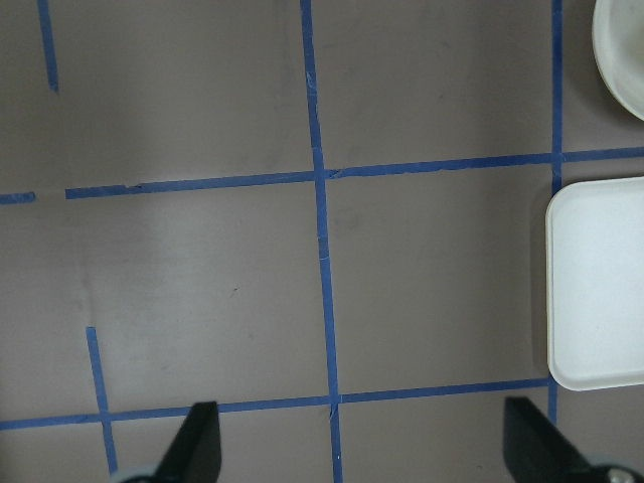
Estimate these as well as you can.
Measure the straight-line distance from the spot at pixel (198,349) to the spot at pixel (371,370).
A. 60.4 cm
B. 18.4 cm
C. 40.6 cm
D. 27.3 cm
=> B
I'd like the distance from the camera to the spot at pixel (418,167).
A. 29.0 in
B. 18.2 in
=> B
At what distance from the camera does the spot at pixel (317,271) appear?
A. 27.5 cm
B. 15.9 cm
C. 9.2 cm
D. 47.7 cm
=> D
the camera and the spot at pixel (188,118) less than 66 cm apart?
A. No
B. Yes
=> B
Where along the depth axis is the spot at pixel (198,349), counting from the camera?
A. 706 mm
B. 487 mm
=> B
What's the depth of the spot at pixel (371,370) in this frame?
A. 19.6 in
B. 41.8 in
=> A
